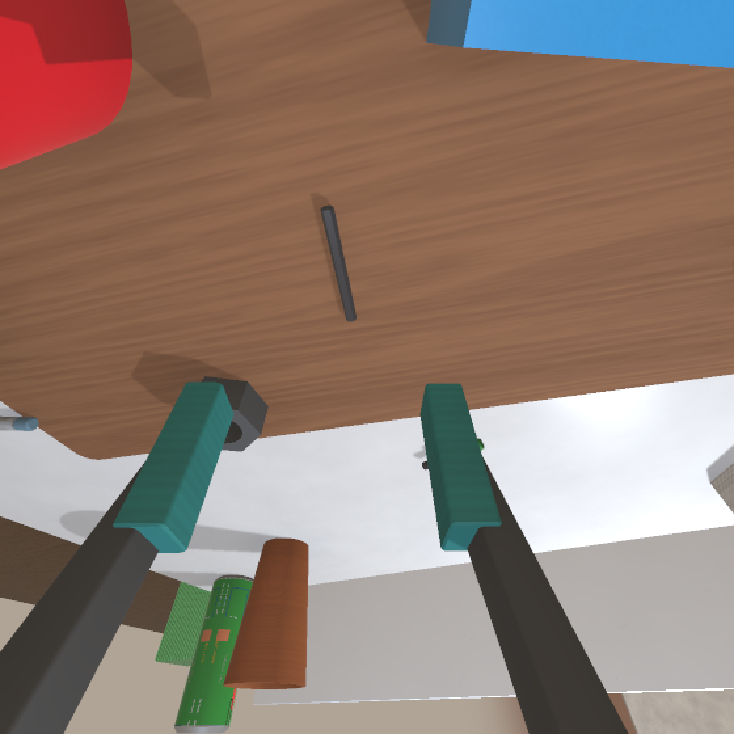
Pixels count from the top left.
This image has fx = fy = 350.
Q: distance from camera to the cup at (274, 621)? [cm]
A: Roughly 29 cm
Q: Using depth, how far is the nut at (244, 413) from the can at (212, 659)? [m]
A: Roughly 0.35 m
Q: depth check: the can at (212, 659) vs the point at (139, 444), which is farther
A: The can at (212, 659)
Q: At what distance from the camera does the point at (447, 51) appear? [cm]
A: Roughly 10 cm
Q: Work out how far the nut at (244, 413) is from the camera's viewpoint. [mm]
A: Roughly 180 mm
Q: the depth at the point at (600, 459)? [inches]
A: Roughly 10 in
